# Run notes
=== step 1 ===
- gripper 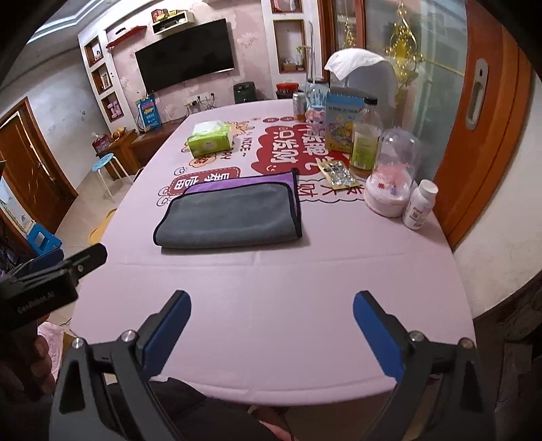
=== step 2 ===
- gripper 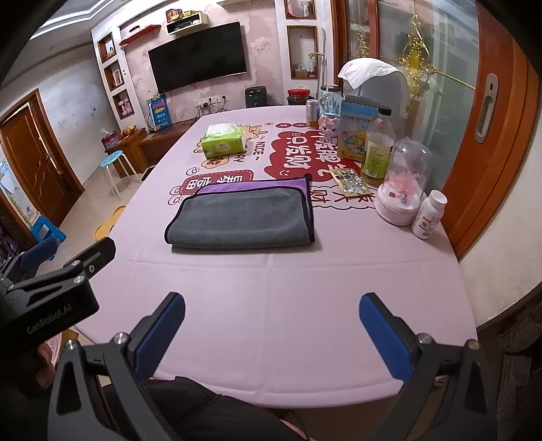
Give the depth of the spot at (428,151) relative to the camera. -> 287 millimetres
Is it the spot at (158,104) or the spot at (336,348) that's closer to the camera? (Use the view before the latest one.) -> The spot at (336,348)
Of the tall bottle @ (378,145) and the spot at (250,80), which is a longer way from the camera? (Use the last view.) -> The spot at (250,80)
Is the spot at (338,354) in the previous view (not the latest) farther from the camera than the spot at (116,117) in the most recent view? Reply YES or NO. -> NO
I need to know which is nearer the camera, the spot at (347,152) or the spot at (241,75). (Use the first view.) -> The spot at (347,152)
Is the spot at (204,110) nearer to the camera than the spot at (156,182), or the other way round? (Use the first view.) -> The spot at (156,182)
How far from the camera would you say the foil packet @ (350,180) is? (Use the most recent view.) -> 483 millimetres
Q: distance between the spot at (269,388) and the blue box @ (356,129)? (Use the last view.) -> 610 millimetres
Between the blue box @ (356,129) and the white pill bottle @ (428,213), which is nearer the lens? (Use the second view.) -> The white pill bottle
